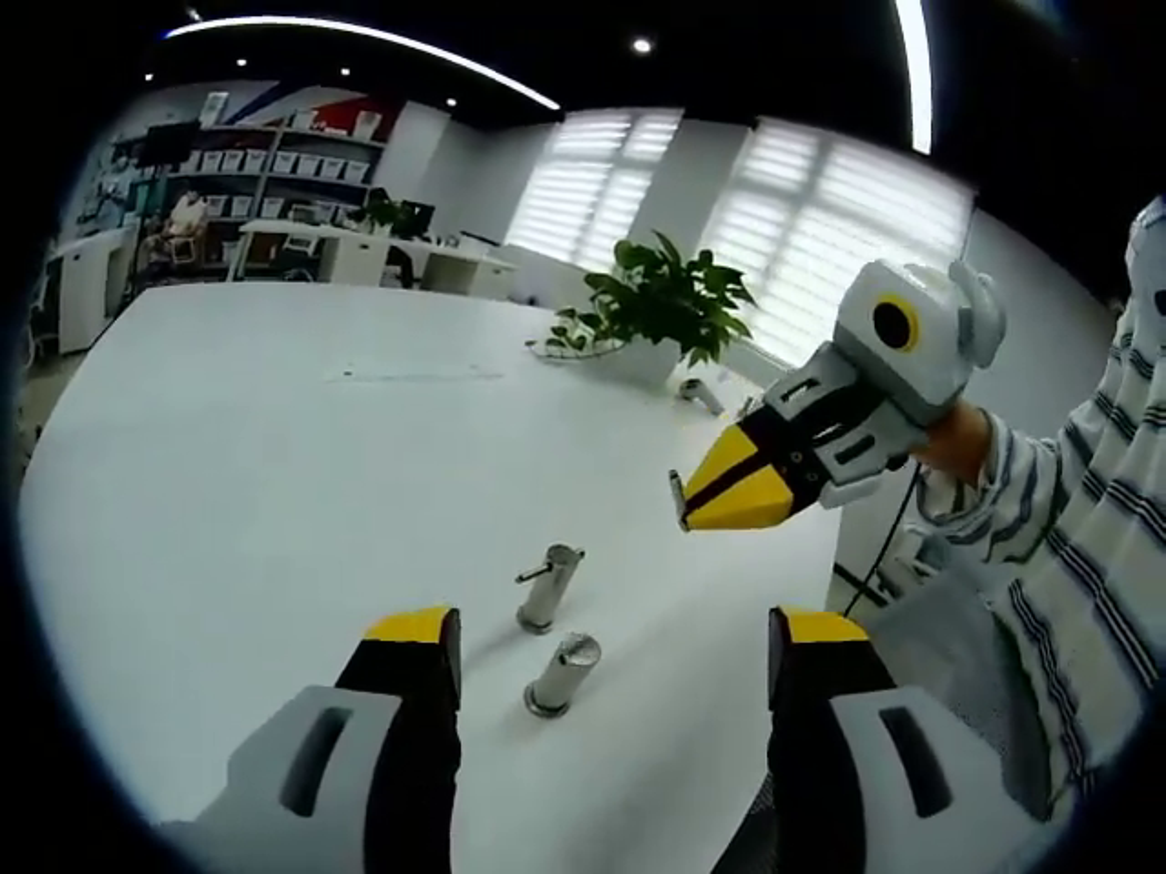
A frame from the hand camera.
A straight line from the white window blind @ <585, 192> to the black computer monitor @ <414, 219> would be 1.615 m long.
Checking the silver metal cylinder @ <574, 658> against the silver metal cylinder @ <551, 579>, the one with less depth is the silver metal cylinder @ <574, 658>.
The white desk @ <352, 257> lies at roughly 2.055 m from the camera.
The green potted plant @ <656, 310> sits 0.808 m from the camera.
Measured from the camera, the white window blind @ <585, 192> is 3.081 m away.
